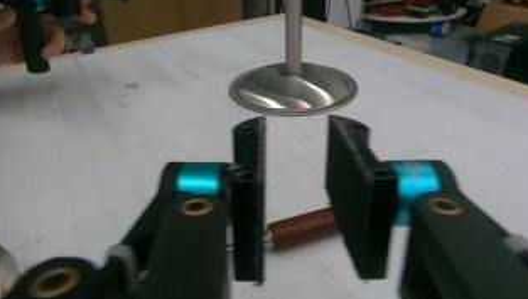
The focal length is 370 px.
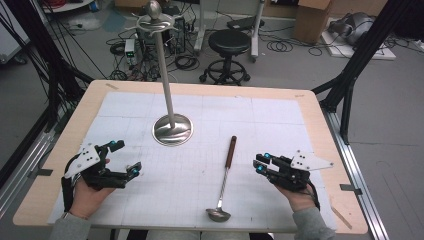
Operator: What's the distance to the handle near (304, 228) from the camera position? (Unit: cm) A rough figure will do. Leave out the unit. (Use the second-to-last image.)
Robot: 22
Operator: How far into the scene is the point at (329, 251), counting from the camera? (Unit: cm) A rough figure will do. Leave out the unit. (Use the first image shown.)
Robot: 22
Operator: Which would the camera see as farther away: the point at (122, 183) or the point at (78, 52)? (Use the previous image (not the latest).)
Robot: point at (78, 52)
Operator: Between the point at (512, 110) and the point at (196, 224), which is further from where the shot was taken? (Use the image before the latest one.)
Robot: point at (512, 110)
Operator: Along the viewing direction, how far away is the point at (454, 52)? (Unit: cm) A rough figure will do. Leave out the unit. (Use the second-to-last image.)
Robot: 242
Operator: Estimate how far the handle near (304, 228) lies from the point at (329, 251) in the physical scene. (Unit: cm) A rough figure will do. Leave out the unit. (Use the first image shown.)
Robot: 2
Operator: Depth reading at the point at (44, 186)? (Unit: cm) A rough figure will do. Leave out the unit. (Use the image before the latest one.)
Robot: 29
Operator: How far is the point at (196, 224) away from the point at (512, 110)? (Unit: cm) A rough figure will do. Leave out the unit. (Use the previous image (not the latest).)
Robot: 39
